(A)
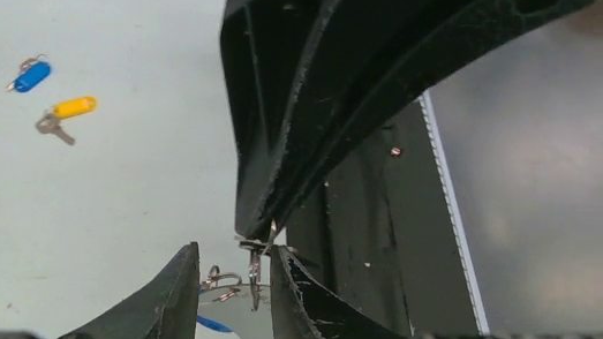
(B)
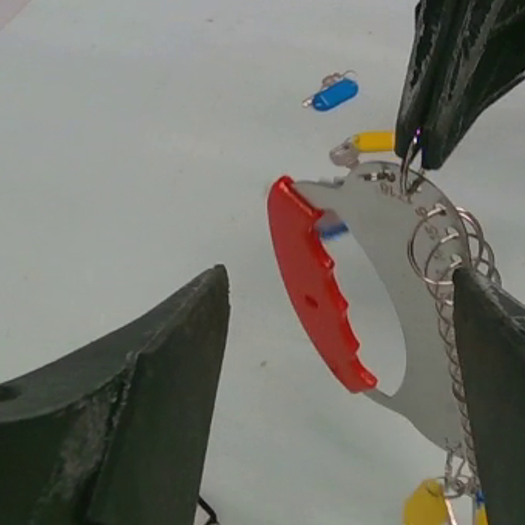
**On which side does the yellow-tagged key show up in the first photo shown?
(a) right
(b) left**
b

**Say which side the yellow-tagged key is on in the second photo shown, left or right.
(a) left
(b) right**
b

